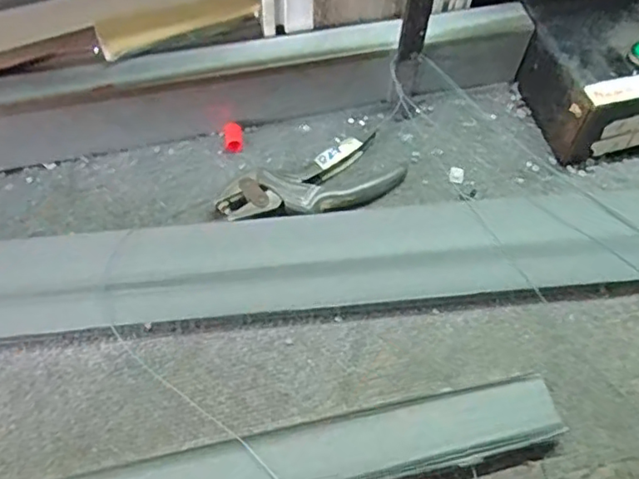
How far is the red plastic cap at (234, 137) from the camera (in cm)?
60.2
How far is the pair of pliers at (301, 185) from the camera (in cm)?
57.0
